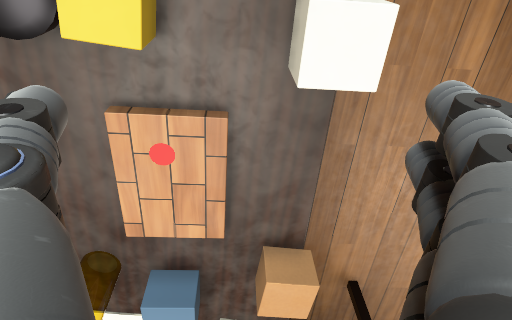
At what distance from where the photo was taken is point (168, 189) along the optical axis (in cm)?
49.5

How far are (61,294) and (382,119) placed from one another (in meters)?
1.37

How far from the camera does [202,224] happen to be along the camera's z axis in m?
0.53

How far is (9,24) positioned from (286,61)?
1.026ft

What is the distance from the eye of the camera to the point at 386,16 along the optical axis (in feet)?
1.08

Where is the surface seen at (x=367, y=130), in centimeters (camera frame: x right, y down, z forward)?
(44.9, -11.9, 133.5)

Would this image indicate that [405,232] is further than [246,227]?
Yes

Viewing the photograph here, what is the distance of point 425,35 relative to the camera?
115.0 centimetres

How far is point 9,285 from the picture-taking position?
57 millimetres

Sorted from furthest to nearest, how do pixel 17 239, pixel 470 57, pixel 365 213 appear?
pixel 365 213 → pixel 470 57 → pixel 17 239

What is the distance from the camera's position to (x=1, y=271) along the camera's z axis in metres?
0.06

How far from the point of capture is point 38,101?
0.13m

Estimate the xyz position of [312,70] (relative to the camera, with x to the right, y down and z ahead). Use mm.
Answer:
(60, -95, 353)

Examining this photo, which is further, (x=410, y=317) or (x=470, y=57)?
(x=470, y=57)

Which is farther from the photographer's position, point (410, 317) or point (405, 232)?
point (405, 232)

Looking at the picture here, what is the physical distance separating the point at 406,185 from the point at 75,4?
4.829 ft

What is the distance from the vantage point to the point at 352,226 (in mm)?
1607

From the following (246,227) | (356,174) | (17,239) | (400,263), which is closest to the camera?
(17,239)

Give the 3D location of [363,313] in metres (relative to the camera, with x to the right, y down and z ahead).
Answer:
(0.535, 0.764, 1.649)

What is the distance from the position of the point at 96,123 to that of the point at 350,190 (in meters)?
1.23

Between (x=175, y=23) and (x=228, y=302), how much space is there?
538 millimetres

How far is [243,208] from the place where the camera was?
55.1 centimetres

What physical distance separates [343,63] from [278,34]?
0.334ft
